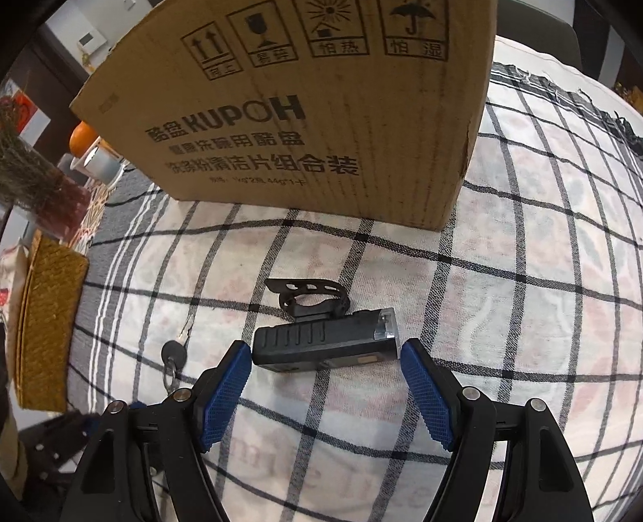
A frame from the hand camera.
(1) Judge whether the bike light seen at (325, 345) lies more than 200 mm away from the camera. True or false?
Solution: False
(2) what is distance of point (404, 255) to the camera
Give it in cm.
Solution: Looking through the camera, point (404, 255) is about 14.1 cm away.
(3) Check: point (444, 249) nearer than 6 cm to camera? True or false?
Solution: False
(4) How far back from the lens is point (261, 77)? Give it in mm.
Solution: The camera is separated from point (261, 77) by 69 mm.
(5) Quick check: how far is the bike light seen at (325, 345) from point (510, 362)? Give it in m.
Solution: The distance from the bike light seen at (325, 345) to point (510, 362) is 0.104 m.
